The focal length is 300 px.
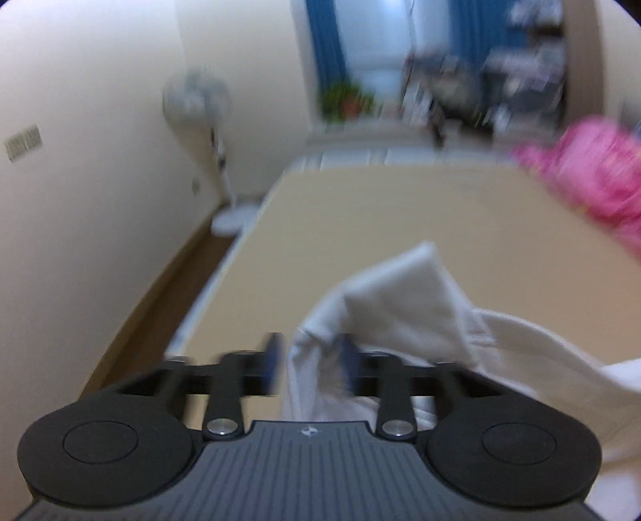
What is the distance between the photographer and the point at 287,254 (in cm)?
82.3

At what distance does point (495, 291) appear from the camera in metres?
0.583

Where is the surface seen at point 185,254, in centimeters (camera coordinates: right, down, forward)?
(-85.2, -9.5, 187.5)

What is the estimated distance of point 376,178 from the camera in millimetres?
1175

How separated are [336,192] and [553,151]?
1.109 metres

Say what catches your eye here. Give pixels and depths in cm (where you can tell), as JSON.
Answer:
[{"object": "standing fan", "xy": [216, 120], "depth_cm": 164.4}, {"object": "white garment", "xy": [405, 304]}, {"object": "beige bed", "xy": [381, 209], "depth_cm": 95.6}]

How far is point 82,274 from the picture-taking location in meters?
1.123

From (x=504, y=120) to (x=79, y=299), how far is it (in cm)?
280.1

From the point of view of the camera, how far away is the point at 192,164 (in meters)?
1.831

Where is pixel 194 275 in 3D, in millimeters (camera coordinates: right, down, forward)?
(-729, 41, 1748)

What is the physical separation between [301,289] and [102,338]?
1228 mm

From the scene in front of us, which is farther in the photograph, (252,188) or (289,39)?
(252,188)

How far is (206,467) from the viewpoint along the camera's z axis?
0.046 metres

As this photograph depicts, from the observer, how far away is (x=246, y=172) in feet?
6.784

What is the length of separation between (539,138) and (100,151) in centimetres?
268.2

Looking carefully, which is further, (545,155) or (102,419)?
(545,155)

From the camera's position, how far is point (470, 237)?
2.488 ft

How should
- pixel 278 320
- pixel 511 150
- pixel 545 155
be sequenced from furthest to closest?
pixel 511 150, pixel 545 155, pixel 278 320
